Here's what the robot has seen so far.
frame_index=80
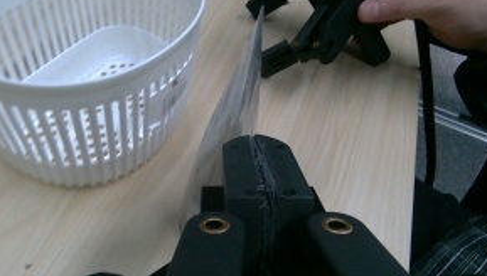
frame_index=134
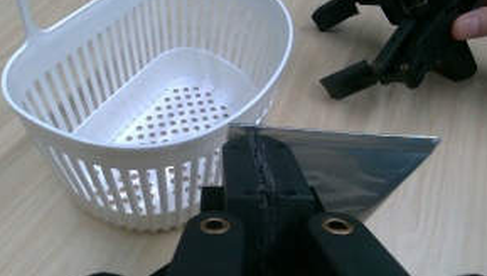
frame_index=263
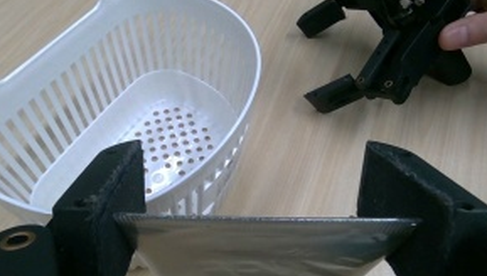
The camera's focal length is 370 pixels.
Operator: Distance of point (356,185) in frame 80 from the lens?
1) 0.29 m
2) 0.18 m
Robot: 1) 0.29 m
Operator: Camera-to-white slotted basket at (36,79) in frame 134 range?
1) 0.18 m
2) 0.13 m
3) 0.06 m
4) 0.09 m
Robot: 1) 0.18 m
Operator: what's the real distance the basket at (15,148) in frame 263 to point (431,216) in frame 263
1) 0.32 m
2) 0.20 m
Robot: 2) 0.20 m
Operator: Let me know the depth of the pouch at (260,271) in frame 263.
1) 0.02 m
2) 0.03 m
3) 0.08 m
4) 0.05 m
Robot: 3) 0.08 m
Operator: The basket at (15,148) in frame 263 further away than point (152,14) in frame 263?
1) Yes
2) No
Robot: 2) No
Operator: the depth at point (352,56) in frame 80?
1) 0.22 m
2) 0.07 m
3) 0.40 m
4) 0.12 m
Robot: 3) 0.40 m
